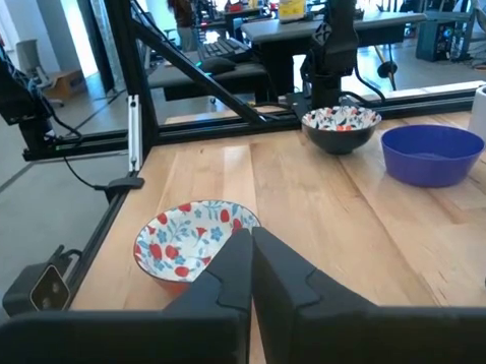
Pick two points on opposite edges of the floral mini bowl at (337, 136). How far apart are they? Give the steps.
True span ≈ 10.1 cm
Edges: (304, 130), (373, 130)
Span in pixels = 373 - 304 = 69 px
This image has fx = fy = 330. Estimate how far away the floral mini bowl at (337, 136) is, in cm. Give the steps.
Depth = focal length · true span / span in pixels = 330 · 10.1 / 69 = 48.3 cm
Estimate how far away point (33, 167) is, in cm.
294.8
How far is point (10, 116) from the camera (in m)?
0.641
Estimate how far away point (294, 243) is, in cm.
36.4
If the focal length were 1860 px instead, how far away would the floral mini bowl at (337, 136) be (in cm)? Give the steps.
Depth = focal length · true span / span in pixels = 1860 · 10.1 / 69 = 272.3 cm
